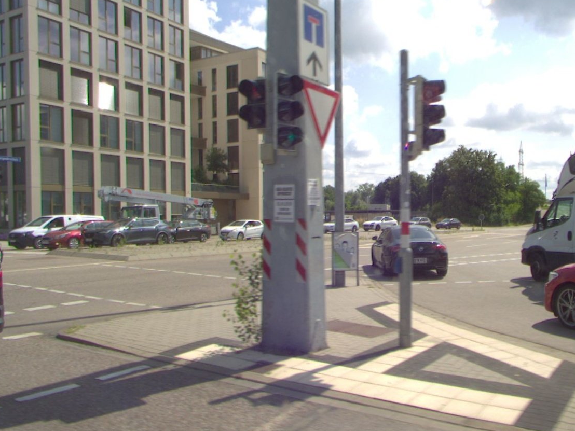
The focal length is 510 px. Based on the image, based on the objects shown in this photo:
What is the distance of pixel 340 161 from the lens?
12114mm

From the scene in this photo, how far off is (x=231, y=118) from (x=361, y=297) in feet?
209

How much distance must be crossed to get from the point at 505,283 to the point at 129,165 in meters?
46.2

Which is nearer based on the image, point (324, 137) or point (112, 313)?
point (324, 137)

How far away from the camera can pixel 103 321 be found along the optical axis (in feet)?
26.7

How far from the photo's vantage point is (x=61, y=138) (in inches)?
1889

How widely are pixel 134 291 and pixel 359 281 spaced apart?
5.11 meters

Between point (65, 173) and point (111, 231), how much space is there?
2488 cm

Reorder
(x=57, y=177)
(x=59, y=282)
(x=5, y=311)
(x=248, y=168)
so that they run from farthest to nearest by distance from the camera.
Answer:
(x=248, y=168), (x=57, y=177), (x=59, y=282), (x=5, y=311)

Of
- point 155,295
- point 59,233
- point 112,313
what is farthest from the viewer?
point 59,233

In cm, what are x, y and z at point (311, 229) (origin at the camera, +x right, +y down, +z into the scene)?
(28, 16, 587)

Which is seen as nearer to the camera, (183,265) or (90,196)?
(183,265)

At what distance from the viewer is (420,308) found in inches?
347

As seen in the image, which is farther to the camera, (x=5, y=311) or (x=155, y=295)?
(x=155, y=295)

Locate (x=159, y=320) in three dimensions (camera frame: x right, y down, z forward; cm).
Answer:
(-193, 156, 819)

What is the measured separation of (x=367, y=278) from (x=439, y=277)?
80.3 inches

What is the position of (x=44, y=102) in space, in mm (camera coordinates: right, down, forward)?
(-20067, -9094, 46362)

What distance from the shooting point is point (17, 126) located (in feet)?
155

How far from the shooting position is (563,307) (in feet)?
22.2

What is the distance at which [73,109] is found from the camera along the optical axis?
48.5 meters

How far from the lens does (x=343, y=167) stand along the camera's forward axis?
1218 centimetres

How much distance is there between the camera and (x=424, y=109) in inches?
224

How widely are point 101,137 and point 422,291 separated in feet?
148
